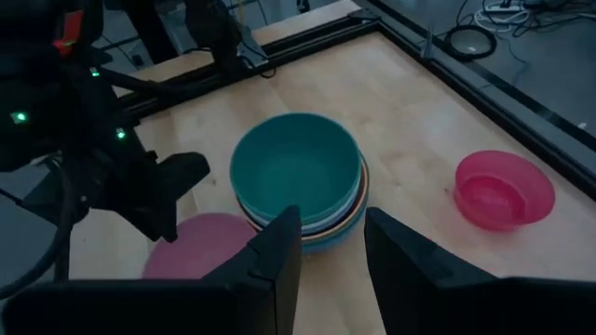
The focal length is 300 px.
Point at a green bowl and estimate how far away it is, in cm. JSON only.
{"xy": [294, 167], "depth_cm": 38.9}
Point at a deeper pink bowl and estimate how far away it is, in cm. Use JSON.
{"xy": [504, 194], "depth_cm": 43.7}
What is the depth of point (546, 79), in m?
1.598
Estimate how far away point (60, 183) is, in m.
0.266
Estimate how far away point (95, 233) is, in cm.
47.9
